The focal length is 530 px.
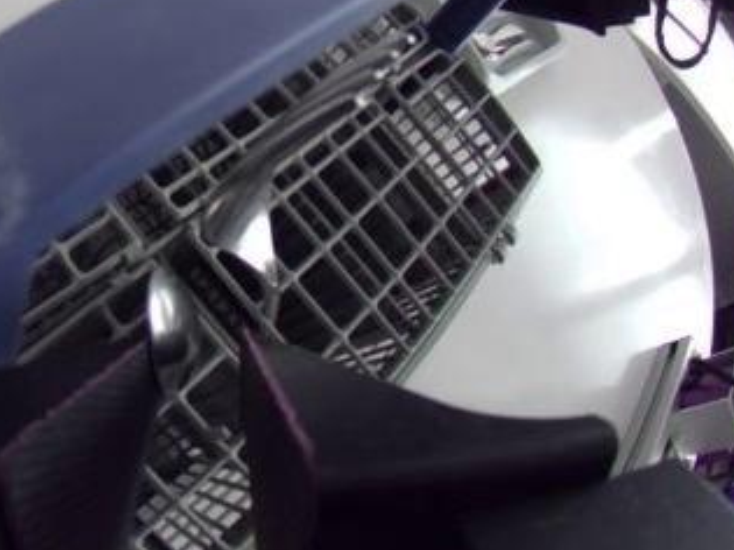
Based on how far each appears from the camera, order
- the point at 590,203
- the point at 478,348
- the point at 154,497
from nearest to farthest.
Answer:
the point at 154,497, the point at 478,348, the point at 590,203

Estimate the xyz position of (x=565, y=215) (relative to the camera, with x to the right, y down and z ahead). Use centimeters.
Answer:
(17.7, -4.6, 44.3)

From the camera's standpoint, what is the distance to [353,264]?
0.159 metres

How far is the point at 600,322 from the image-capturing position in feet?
1.403

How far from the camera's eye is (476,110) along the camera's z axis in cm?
21.3

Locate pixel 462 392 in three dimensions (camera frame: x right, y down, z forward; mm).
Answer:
(62, 73, 322)

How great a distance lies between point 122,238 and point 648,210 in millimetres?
587

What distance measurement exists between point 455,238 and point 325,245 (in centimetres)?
5.2

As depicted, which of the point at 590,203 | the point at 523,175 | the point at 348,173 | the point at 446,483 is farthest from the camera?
the point at 590,203

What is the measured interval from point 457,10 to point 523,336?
0.781 ft

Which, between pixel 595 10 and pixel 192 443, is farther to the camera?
pixel 595 10

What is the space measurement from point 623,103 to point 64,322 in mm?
696

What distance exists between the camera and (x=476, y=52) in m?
0.389

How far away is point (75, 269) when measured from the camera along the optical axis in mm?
113

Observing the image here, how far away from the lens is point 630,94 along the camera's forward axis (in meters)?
0.649

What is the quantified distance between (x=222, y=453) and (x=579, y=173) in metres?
0.458

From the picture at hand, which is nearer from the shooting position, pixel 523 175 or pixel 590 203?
pixel 523 175

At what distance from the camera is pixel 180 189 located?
0.437 ft

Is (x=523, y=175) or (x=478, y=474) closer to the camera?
(x=478, y=474)

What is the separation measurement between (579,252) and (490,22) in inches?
9.16

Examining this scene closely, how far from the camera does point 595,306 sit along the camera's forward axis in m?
0.430

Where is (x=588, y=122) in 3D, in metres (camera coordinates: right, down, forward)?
(0.253, -0.154, 0.533)

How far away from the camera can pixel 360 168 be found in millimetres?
176
